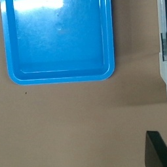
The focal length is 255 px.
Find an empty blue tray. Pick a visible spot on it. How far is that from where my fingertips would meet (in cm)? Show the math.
Where the fingertips would meet: pixel (70, 145), depth ≈ 16.4 cm
Empty blue tray: pixel (56, 14), depth ≈ 63.6 cm
Forward = object depth - fingertip depth = 63.6 - 16.4 = 47.2 cm
Right of the fingertips ≈ -6.4 cm
Down from the fingertips ≈ -15.0 cm
Distance = √(forward² + right² + down²) = √(47.2² + (-6.4)² + (-15.0)²) = 49.9 cm
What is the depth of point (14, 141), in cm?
67.9
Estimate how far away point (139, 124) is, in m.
0.66
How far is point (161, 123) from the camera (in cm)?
66.3
